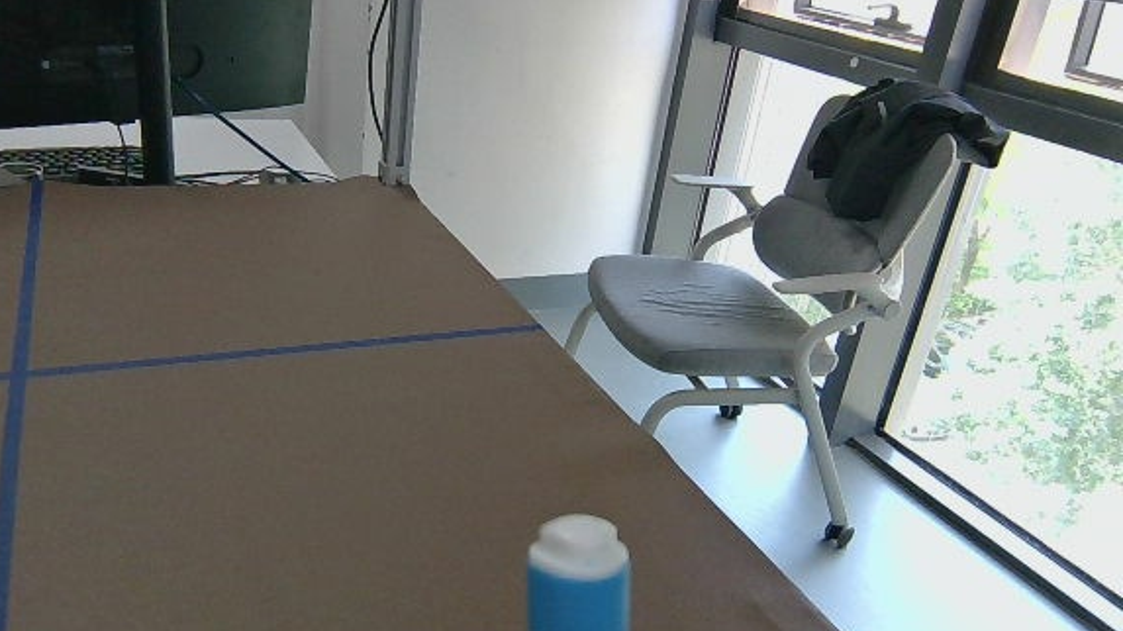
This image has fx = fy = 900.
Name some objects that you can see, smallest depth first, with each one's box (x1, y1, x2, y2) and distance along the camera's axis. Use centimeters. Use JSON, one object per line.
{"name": "gray chair", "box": [566, 96, 956, 549], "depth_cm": 178.9}
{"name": "black jacket", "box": [807, 78, 1009, 219], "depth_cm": 179.4}

